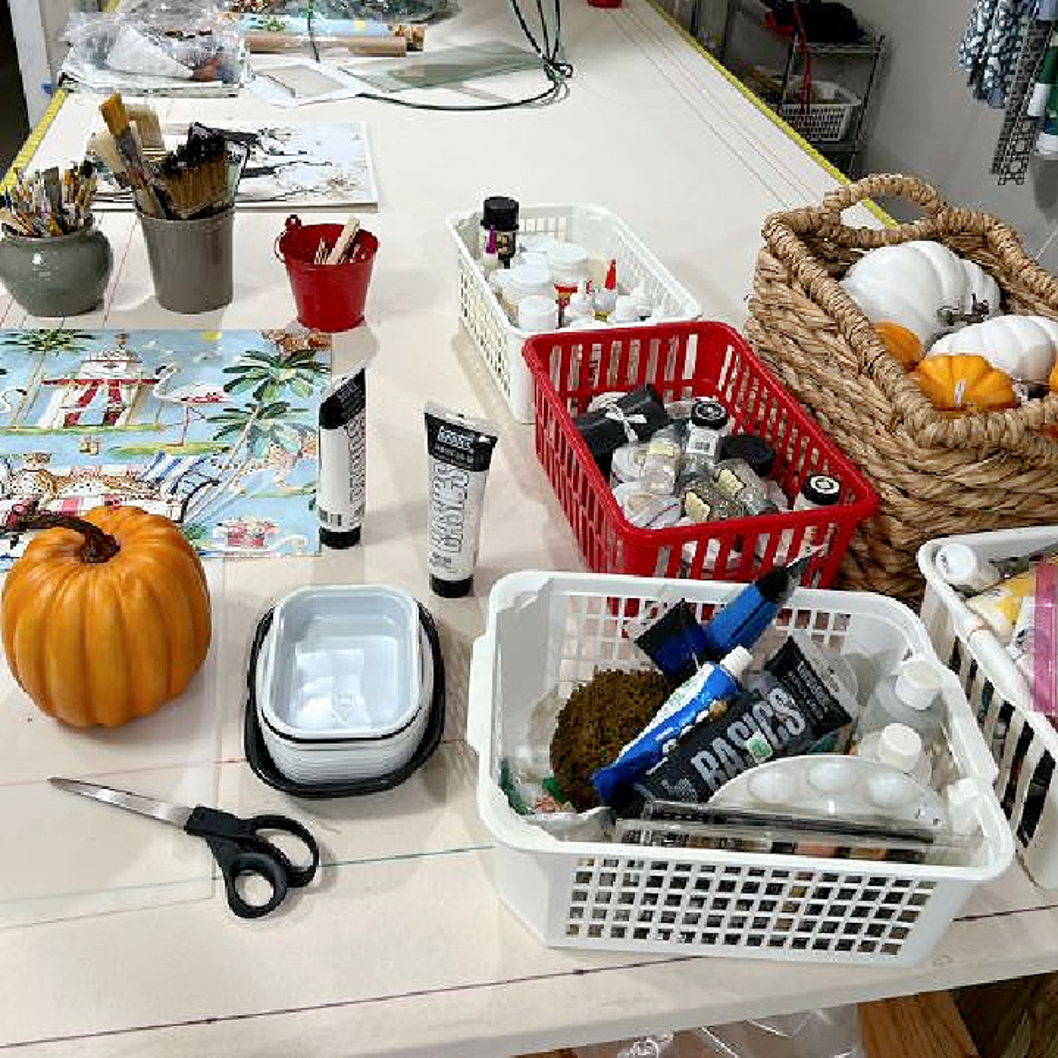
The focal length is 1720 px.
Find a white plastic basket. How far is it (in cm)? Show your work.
Pixel: (701, 880)
Endpoints: (472, 686), (948, 920)
Size in the image = √((948 − 472)² + (920 − 686)²) = 530 px
True size ≈ 34.4 cm
Depth = focal length × true size ÷ size in the image = 1720 × 34.4 ÷ 530 = 111.6 cm
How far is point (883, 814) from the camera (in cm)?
108.2
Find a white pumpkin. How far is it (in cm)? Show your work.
Pixel: (919, 287)
Endpoints: (841, 282), (998, 291)
Size in the image = √((998 − 841)² + (291 − 282)²) = 157 px
True size ≈ 14.1 cm
Depth = focal length × true size ÷ size in the image = 1720 × 14.1 ÷ 157 = 154.5 cm
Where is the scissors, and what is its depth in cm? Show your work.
Pixel: (222, 841)
Endpoints: (49, 779), (310, 879)
Size in the image = √((310 − 49)² + (879 − 779)²) = 280 px
True size ≈ 18.7 cm
Depth = focal length × true size ÷ size in the image = 1720 × 18.7 ÷ 280 = 114.9 cm
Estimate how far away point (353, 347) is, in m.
1.73
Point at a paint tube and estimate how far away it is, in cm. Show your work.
Pixel: (753, 729)
Endpoints: (642, 797), (832, 679)
Size in the image = √((832 − 642)² + (797 − 679)²) = 224 px
True size ≈ 14.7 cm
Depth = focal length × true size ÷ size in the image = 1720 × 14.7 ÷ 224 = 112.9 cm
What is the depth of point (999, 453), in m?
1.30
